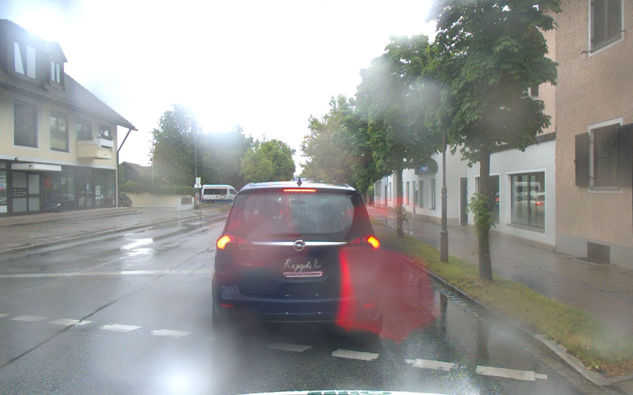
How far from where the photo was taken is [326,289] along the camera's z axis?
16.3 feet

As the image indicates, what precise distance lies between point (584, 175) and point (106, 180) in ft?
108

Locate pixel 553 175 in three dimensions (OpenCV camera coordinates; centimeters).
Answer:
(606, -48, 1390)

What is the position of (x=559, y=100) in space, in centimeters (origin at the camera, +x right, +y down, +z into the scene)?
(603, -228, 1350)

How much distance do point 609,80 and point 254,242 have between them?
936cm

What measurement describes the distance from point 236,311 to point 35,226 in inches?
907

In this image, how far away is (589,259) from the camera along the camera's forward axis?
1161cm

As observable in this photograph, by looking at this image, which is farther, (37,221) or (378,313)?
(37,221)

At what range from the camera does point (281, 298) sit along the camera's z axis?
194 inches

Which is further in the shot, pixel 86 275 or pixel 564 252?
pixel 564 252

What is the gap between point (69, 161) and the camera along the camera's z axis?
3186cm

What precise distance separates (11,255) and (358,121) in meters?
19.4

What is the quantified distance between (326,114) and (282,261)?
5559 cm

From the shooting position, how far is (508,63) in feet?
23.8

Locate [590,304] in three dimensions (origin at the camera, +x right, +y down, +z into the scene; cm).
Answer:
(359, 140, 710)

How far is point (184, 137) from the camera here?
6058cm

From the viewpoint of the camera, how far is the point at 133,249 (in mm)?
15454

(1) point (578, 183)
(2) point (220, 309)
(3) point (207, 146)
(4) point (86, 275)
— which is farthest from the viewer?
(3) point (207, 146)

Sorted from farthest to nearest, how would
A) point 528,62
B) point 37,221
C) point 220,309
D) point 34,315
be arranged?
point 37,221, point 528,62, point 34,315, point 220,309

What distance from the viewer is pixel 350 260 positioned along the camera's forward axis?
5.04m

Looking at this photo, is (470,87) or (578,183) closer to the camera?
(470,87)

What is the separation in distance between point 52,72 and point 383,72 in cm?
2467

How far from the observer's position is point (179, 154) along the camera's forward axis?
55849mm
